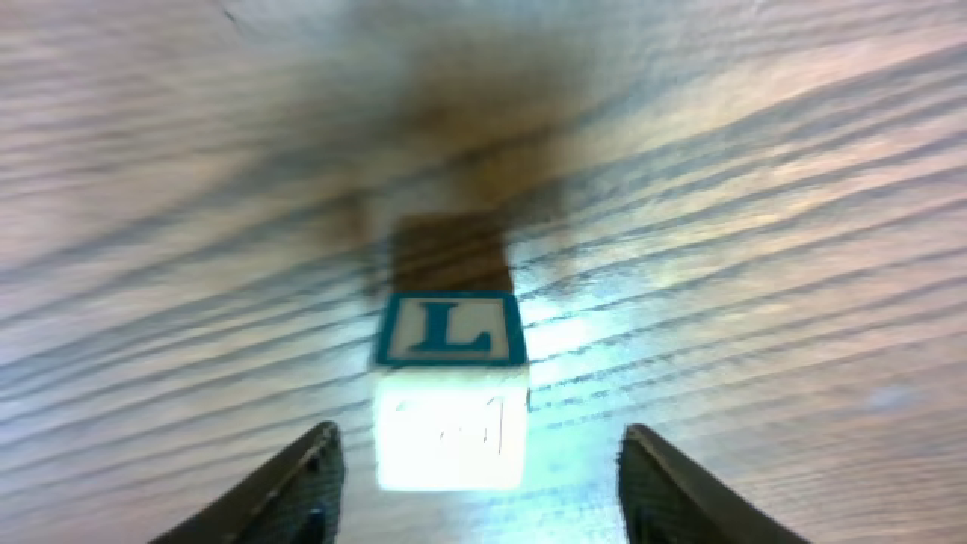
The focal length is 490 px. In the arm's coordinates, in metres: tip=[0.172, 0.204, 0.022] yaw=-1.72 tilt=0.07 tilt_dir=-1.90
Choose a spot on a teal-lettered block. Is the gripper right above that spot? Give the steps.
Teal-lettered block: pixel (447, 327)
Spot straight below the gripper: (477, 446)
Offset right in the image ≈ -0.005 m
Offset up in the image ≈ 0.018 m
Image right, in the arm's axes = (cos(yaw), sin(yaw)) = (cos(-1.72), sin(-1.72)) = (-0.149, -0.989)
Image up, in the arm's axes = (-sin(yaw), cos(yaw)) = (0.989, -0.149)
Move = offset right * image right + offset up * image up = -0.005 * (-0.149, -0.989) + 0.018 * (0.989, -0.149) = (0.019, 0.002) m
Goal = tip + move = (0.172, 0.204) + (0.019, 0.002) = (0.191, 0.206) m
Length of the move = sqrt(0.019^2 + 0.002^2) = 0.019 m
Lined up (within 0.02 m)? 0.019 < 0.02, so yes
